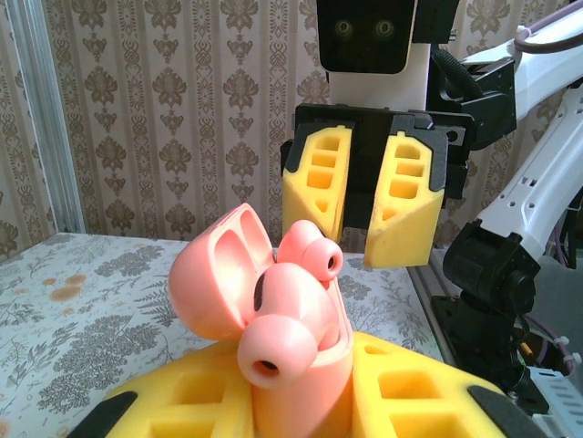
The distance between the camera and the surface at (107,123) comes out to 72.2 cm.
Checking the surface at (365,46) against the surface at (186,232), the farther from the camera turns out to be the surface at (186,232).
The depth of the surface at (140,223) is 79.3 cm.
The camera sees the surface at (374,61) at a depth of 16.3 cm.
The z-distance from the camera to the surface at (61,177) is 75.3 cm.
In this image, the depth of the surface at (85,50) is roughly 67.6 cm.
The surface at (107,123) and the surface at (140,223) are 22.0 cm apart.
